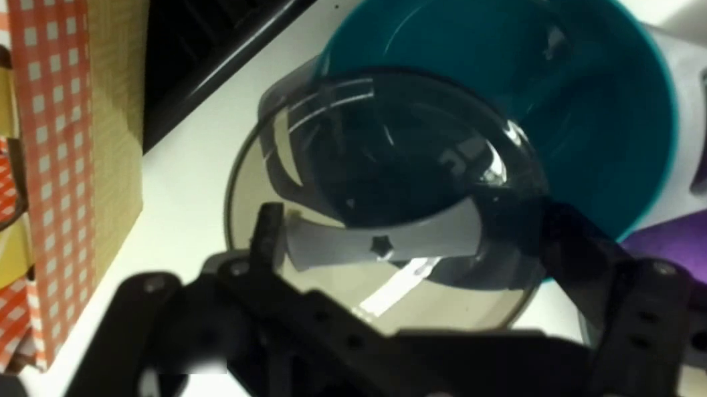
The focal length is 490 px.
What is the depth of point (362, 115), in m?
0.162
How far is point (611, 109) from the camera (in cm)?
15.5
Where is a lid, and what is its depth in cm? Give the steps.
Position in the image: (398, 168)
Opposite edges: (258, 125), (543, 271)
Apparent span = √((543 - 258)² + (271 - 125)²) = 320 px
True span ≈ 10.8 cm
Depth = focal length · true span / apparent span = 490 · 10.8 / 320 = 16.5 cm
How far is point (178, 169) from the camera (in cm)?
29.6
